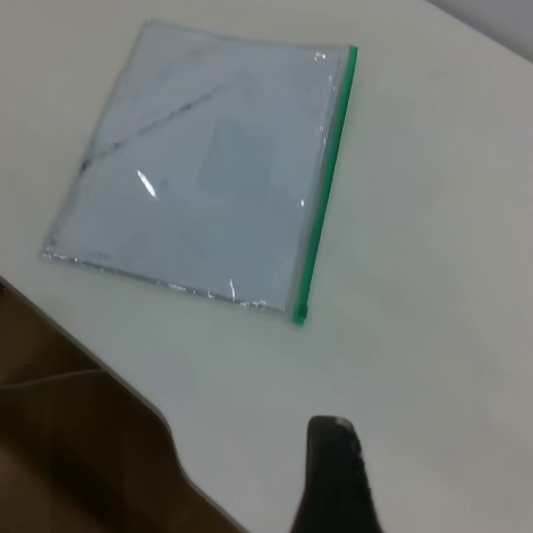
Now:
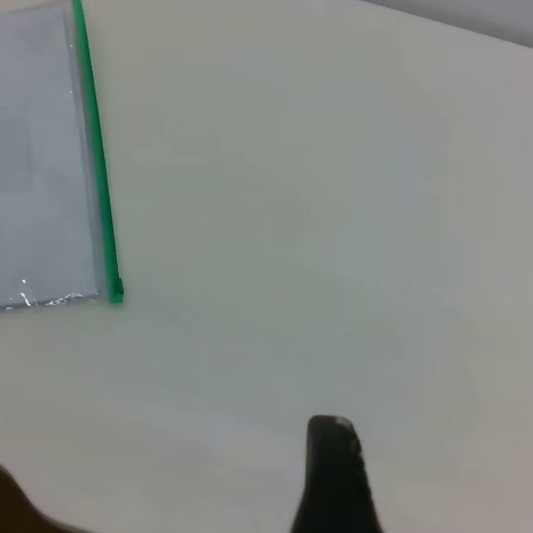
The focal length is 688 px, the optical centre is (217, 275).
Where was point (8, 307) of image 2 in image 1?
[210, 295]
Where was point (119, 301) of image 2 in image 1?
[300, 322]
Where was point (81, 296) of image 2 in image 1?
[270, 307]
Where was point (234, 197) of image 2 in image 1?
[431, 268]
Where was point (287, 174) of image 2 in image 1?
[489, 262]
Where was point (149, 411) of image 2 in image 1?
[292, 424]
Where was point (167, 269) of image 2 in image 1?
[349, 310]
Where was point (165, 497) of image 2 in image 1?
[282, 500]
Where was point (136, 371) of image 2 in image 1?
[293, 387]
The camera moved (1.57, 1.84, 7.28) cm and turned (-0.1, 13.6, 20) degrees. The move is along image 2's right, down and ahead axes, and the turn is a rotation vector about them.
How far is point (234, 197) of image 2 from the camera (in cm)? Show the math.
Match in image 1: (431, 268)
Lens distortion: small
With the camera's turn undone = (431, 268) rotated by (0.1, -13.6, -20) degrees = (250, 225)
Parallax in y = 225 - 197 = 28 px
Pixels from centre = 225 - 275 = -50 px
Depth = (focal length * move down - pixels from centre * move ahead) / parallax = (688 * 1.84 - (-50) * 7.28) / 28 = (1265.92 - (-364)) / 28 = 1629.92 / 28 = 58.2 cm
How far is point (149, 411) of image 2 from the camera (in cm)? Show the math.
Match in image 1: (292, 424)
Lens distortion: small
With the camera's turn undone = (292, 424) rotated by (0.1, -13.6, -20) degrees = (177, 416)
Parallax in x = 177 - 149 = 28 px
Pixels from centre = 177 - 217 = -40 px
Depth = (focal length * move right - pixels from centre * move ahead) / parallax = (688 * 1.57 - (-40) * 7.28) / 28 = (1080.16 - (-291.2)) / 28 = 1371.36 / 28 = 49.0 cm
